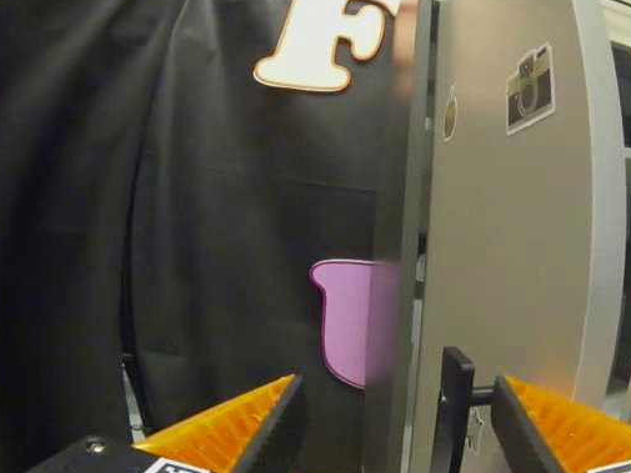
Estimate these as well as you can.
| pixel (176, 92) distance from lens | 602 millimetres |
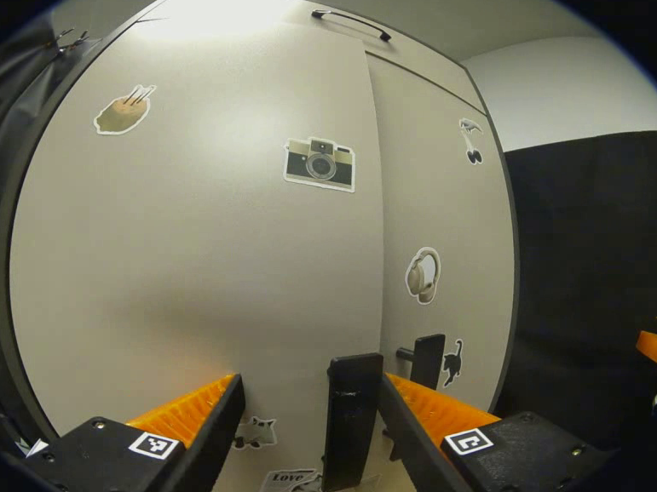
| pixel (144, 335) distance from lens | 108 millimetres |
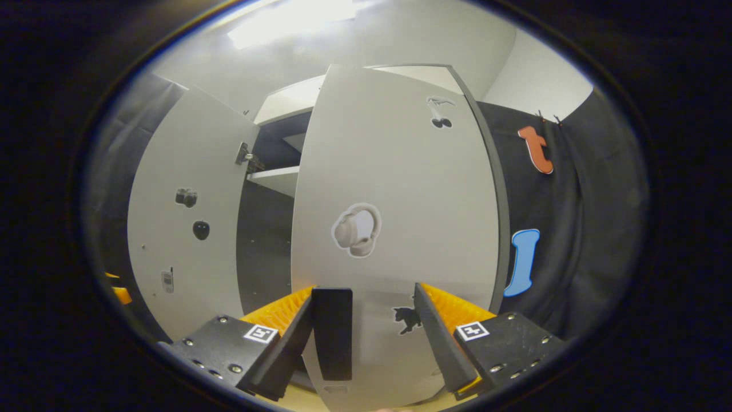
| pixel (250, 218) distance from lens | 368 millimetres |
